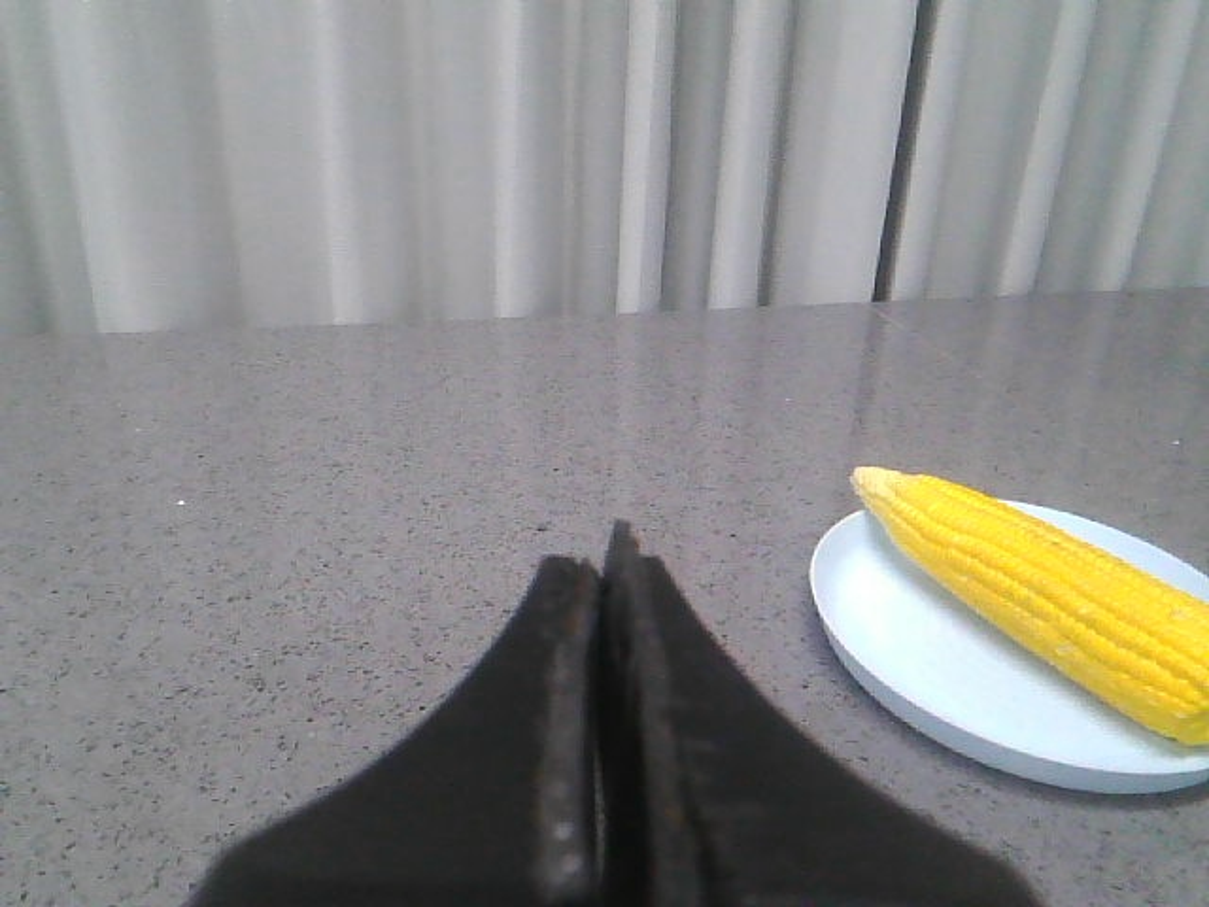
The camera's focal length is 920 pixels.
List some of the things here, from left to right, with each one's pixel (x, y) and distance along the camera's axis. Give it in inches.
- white curtain: [165, 163], 26.9 in
- white plate: [945, 671], 14.8 in
- yellow corn cob: [1140, 643], 13.4 in

